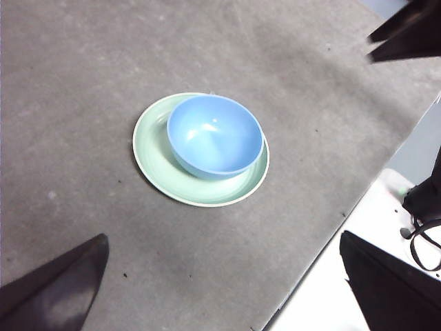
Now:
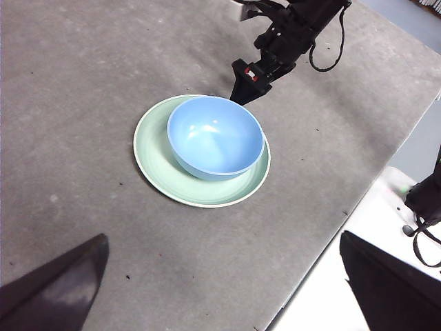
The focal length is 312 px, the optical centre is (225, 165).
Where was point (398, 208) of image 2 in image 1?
[396, 210]
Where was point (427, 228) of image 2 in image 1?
[425, 231]
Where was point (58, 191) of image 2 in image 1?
[56, 187]
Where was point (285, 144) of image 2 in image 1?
[284, 144]
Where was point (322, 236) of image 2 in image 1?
[320, 238]
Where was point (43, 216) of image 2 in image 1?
[41, 212]
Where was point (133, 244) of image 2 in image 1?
[131, 242]
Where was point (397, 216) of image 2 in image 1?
[395, 218]
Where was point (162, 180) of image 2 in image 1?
[161, 178]
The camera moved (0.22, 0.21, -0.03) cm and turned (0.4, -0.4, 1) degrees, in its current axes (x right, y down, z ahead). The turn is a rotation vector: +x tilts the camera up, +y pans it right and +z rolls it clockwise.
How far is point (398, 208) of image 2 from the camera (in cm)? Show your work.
Match in image 1: (396, 210)
Lens distortion: small
Corrected for the turn = (396, 210) rotated by (-0.4, 0.4, -1) degrees = (400, 209)
Shift in x = 400 - 398 = 2 px, too small to triangulate
Depth by eye ≈ 49.4 cm
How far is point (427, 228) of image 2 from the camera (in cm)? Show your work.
Match in image 1: (425, 231)
Lens distortion: small
Corrected for the turn = (425, 231) rotated by (-0.4, 0.4, -1) degrees = (430, 230)
Shift in x = 430 - 427 = 3 px, too small to triangulate
Depth by eye ≈ 48.4 cm
